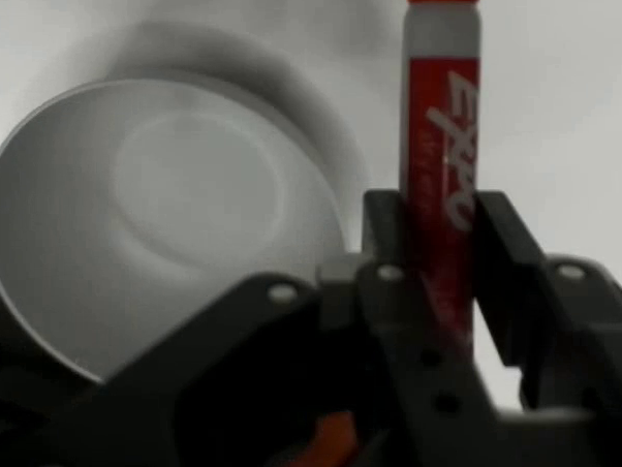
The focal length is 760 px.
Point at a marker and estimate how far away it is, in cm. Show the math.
Pixel: (441, 95)
Edge pixels: (403, 101), (478, 105)
Apparent span = sqrt((478 - 403)^2 + (105 - 101)^2) = 75 px
Physical span: about 1.5 cm
Distance = focal length * physical span / apparent span = 760 * 1.5 / 75 = 15.2 cm
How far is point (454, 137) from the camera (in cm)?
15.6
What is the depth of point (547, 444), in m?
0.091
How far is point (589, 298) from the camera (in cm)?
12.0
